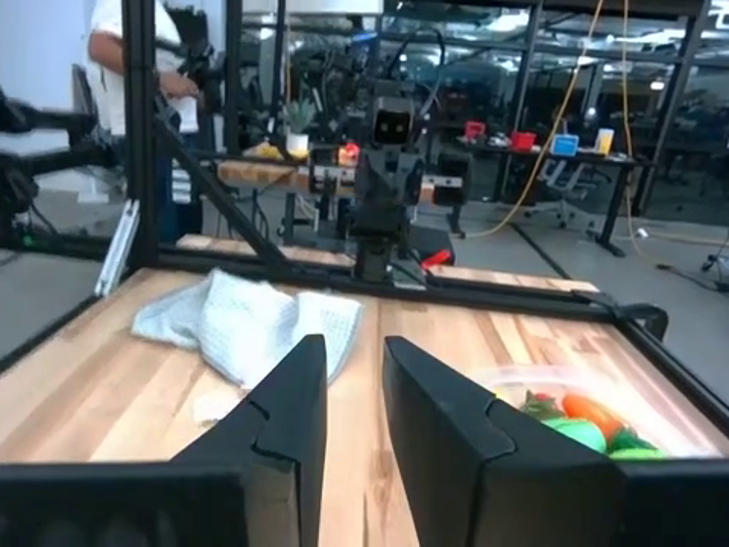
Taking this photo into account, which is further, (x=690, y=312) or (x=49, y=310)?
(x=690, y=312)

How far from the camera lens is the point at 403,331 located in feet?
2.161

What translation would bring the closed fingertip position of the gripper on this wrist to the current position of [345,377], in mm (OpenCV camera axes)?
(-22, 94, 428)

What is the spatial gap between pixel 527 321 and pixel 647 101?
433.3 centimetres

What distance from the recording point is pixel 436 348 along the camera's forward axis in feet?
2.063

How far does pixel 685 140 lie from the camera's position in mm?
4352

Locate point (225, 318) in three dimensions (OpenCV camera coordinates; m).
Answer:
(-0.159, 0.051, 0.552)

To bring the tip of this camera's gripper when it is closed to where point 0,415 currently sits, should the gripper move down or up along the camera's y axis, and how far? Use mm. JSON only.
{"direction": "down", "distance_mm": 107}

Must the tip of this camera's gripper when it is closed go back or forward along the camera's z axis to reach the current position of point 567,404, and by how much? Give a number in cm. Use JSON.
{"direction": "forward", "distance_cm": 36.0}

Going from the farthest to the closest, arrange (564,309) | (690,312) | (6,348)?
1. (690,312)
2. (564,309)
3. (6,348)

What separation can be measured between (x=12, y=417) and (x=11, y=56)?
3.984 meters

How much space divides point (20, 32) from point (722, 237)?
5.872 meters

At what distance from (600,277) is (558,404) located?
3.424 metres

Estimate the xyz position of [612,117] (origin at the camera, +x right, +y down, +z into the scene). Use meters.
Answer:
(2.022, -1.276, 4.229)

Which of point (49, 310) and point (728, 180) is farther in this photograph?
point (728, 180)

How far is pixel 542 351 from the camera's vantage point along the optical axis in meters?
0.656

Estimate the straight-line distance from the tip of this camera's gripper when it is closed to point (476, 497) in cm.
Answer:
4.7

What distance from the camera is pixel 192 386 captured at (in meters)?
0.484

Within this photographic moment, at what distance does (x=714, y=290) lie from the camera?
3611mm

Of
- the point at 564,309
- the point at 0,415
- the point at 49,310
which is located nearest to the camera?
the point at 0,415

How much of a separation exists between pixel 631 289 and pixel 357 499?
351.8cm

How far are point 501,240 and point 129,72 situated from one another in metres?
3.789

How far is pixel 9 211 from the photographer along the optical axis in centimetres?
74.8

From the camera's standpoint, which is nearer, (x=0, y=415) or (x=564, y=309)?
(x=0, y=415)

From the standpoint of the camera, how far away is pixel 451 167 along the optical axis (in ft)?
1.979

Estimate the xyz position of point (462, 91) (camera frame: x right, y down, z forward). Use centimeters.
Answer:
(79.8, -149.7, 416.1)

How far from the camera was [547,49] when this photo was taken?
4075 mm
